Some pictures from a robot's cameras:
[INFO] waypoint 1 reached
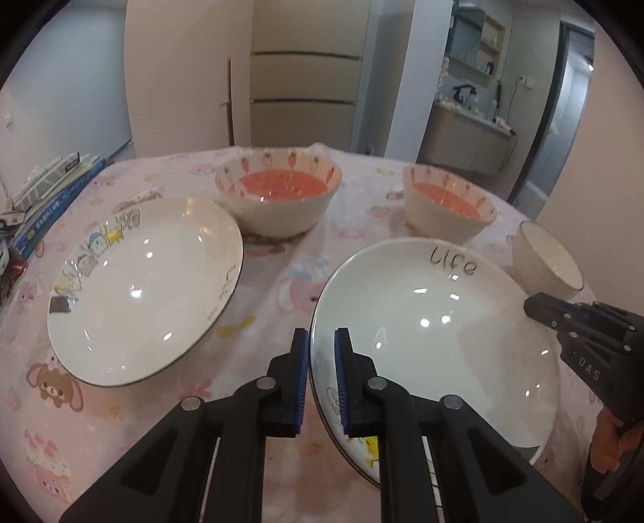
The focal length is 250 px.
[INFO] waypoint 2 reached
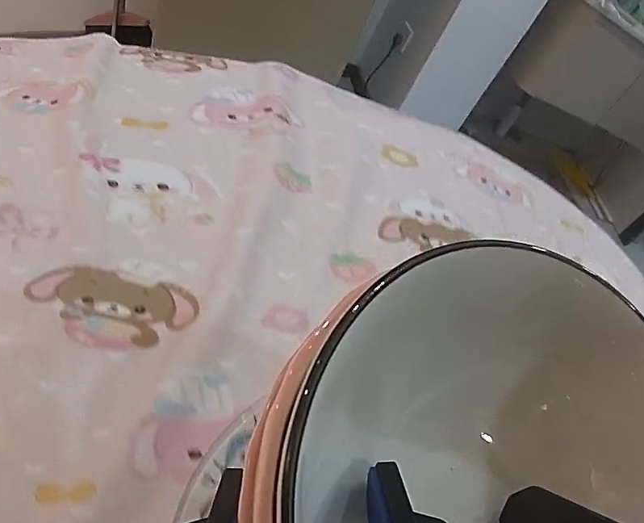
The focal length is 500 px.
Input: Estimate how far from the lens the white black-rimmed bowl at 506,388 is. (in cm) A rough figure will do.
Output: 13 centimeters
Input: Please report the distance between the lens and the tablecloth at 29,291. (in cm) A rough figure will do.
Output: 24 centimeters
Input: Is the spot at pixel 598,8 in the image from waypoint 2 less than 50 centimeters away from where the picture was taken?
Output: nope
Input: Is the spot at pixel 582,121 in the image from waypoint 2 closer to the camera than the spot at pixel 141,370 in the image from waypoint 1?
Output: nope
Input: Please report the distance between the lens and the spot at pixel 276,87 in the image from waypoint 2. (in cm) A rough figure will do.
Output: 42 centimeters
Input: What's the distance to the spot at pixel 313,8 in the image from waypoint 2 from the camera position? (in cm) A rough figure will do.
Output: 114 centimeters
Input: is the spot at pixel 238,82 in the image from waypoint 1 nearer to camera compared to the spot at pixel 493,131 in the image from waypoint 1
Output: yep
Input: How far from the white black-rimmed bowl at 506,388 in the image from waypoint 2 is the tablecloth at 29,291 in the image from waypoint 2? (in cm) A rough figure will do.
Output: 24 centimeters
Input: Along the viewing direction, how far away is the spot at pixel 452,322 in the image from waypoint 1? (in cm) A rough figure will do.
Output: 18 centimeters
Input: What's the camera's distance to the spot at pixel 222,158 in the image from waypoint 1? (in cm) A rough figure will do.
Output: 38 centimeters
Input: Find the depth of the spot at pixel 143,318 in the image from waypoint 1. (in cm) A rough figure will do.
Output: 16 centimeters
